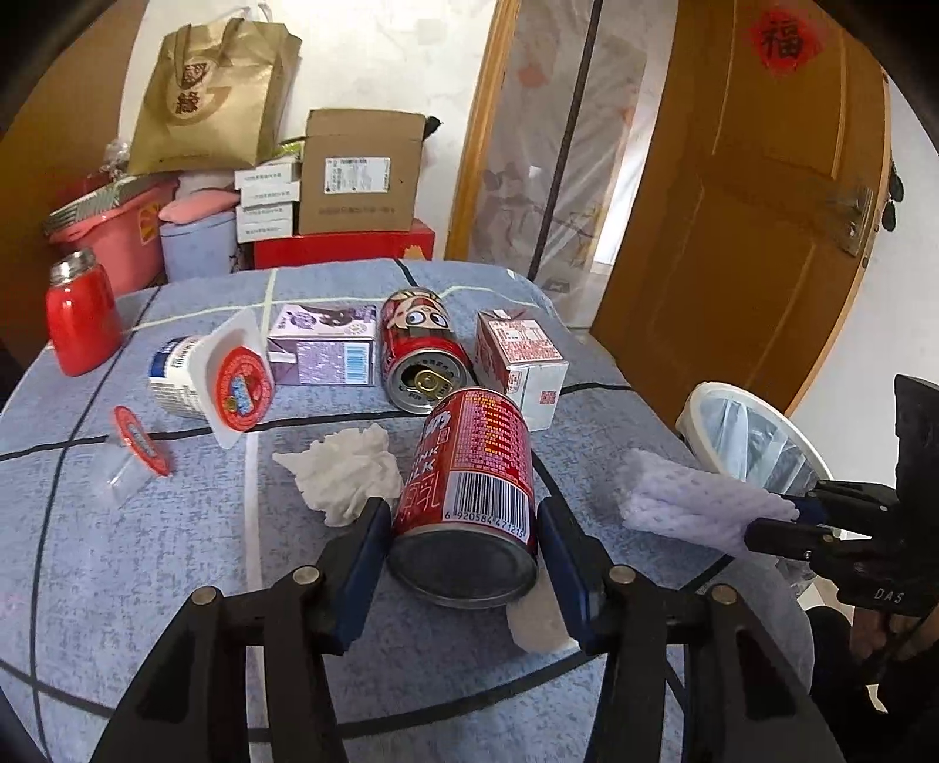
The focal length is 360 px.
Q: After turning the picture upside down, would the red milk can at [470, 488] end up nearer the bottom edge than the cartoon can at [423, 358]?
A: No
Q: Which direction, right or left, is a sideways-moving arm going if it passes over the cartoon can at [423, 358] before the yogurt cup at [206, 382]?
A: Left
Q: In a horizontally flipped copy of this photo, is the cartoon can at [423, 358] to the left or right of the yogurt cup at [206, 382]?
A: Left
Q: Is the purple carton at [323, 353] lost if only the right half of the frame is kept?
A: Yes
